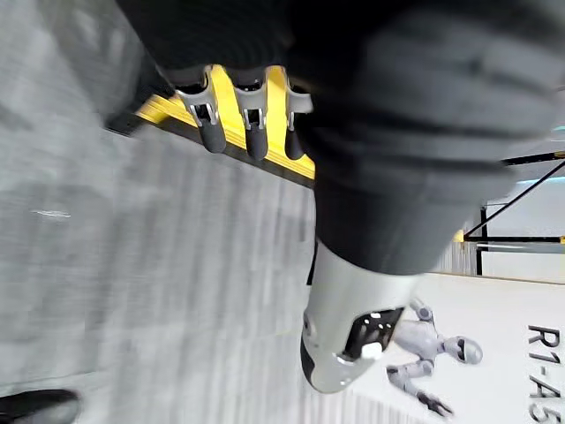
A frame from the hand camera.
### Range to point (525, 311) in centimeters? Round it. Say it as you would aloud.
Sixty-nine centimetres.

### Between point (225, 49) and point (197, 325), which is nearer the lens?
Point (225, 49).

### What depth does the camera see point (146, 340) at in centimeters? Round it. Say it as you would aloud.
Fifty-six centimetres.

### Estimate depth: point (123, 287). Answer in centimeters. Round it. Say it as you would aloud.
Fifty-two centimetres.

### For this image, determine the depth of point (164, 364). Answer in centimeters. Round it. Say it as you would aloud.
Fifty-eight centimetres.

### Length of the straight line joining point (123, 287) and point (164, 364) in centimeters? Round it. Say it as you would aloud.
Twenty centimetres.

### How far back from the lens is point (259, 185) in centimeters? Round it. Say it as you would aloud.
Eighty centimetres.

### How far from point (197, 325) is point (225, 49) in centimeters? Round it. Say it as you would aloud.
Sixty-seven centimetres.

